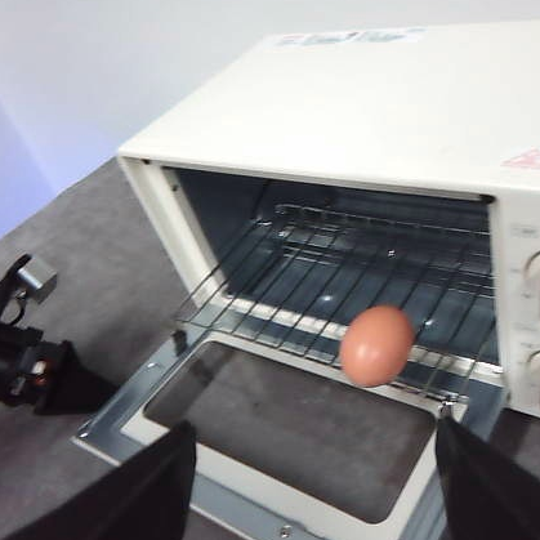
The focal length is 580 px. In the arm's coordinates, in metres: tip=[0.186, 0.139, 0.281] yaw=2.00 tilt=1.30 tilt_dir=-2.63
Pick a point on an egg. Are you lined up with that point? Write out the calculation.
Egg: pixel (378, 343)
Spot straight below the gripper: below the picture
Error right in the picture ≈ -0.005 m
Error up in the picture ≈ 0.208 m
Picture right, in the arm's axes = (cos(yaw), sin(yaw)) = (cos(2.00), sin(2.00)) = (-0.416, 0.909)
Picture up, in the arm's axes = (-sin(yaw), cos(yaw)) = (-0.909, -0.416)
Move = error right × picture right + error up × picture up = -0.005 × (-0.416, 0.909) + 0.208 × (-0.909, -0.416) = (-0.187, -0.091) m
New position = tip + move = (0.186, 0.139) + (-0.187, -0.091) = (-0.001, 0.048) m
Distance to move = √((-0.187)² + (-0.091)²) = 0.208 m
Lined up (within 0.02 m)? 0.208 ≥ 0.02, so no
